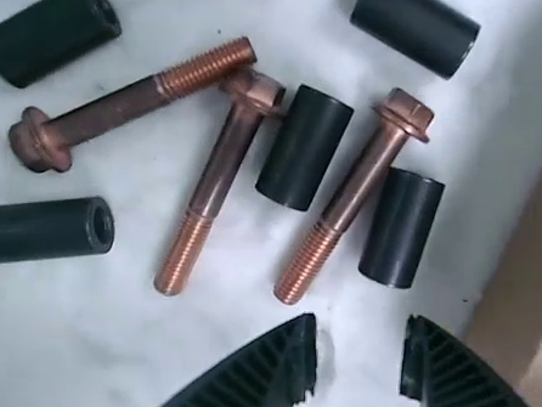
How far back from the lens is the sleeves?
~0.156 m
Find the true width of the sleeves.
~0.017 m
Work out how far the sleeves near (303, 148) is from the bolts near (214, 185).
~0.029 m
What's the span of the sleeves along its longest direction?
~0.033 m
